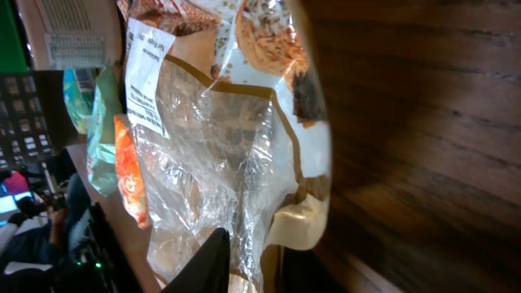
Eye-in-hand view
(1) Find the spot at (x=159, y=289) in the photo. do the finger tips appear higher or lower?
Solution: In the photo, the finger tips appear higher than the spot at (x=159, y=289).
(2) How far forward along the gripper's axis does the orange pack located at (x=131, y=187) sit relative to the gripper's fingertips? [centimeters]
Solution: 8.3 cm forward.
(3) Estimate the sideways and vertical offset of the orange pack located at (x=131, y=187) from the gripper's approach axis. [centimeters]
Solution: The gripper should go 8.9 cm left and 3.2 cm down.
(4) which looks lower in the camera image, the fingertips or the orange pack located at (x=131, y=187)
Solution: The fingertips are lower in the camera image.
